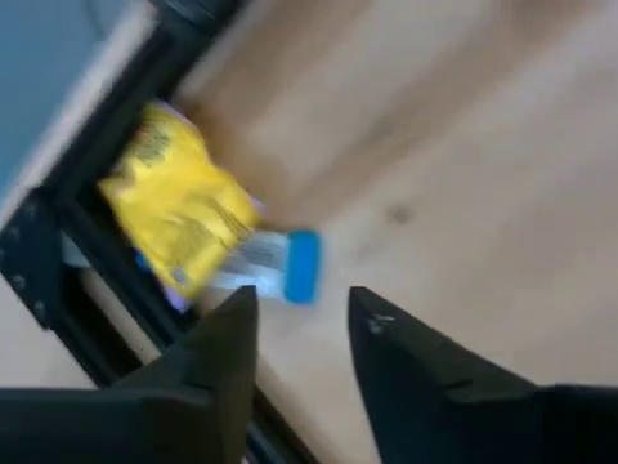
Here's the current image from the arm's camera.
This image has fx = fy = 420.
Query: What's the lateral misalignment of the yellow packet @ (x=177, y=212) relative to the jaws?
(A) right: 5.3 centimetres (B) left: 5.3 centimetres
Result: B
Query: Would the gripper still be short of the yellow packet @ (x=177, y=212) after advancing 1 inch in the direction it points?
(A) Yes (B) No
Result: A
